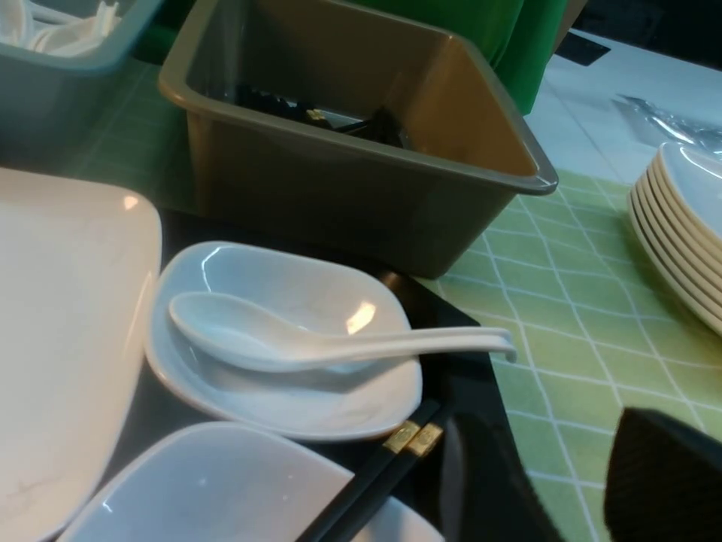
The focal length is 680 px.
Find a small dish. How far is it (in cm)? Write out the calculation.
Position in the image: (226, 484)
Edges: (109, 482), (347, 482)
Size in the image = 347 - 109 = 238 px
True size: about 8.5 cm
Distance = focal length * true size / size in the image = 680 * 8.5 / 238 = 24.3 cm
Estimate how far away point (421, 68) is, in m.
0.59
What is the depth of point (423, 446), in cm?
26.9
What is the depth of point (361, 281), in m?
0.35
